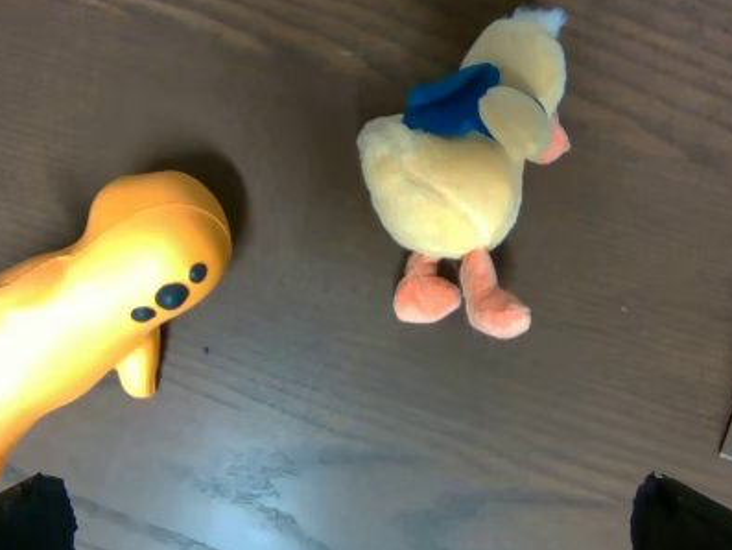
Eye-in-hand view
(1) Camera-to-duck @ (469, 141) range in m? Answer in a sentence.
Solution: From where the picture was taken, the duck @ (469, 141) is about 0.251 m away.
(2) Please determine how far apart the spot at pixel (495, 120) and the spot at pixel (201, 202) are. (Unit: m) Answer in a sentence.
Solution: The real-world distance between the spot at pixel (495, 120) and the spot at pixel (201, 202) is approximately 0.125 m.
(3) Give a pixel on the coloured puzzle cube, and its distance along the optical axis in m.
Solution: I can't tell, because I don't see any coloured puzzle cube.
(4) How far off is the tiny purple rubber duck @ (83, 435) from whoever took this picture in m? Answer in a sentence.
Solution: No tiny purple rubber duck in view, so I can't say.
